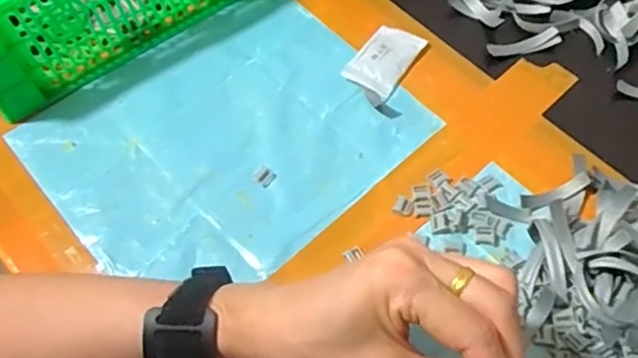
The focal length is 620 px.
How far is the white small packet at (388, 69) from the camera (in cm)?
47.3
